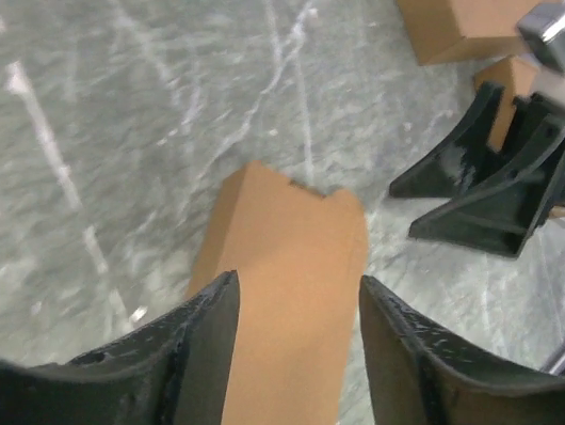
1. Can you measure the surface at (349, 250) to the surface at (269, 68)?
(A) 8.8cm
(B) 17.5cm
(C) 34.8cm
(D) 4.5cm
(B) 17.5cm
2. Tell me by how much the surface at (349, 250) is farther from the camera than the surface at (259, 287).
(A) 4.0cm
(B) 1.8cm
(A) 4.0cm
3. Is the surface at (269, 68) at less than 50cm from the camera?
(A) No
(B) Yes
(B) Yes
